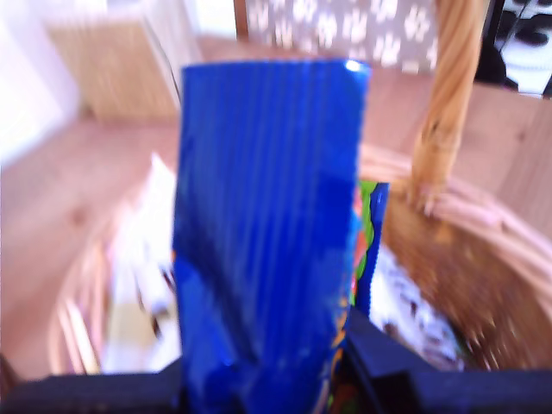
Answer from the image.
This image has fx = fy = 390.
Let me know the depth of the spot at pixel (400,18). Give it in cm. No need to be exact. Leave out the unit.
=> 43
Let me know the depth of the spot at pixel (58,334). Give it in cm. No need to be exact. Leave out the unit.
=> 15
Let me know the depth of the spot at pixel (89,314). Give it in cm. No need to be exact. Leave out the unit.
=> 16
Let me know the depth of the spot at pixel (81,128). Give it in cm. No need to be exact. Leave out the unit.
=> 47
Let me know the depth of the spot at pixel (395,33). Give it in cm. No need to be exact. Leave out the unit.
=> 44
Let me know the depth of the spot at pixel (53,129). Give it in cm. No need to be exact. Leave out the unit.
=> 48
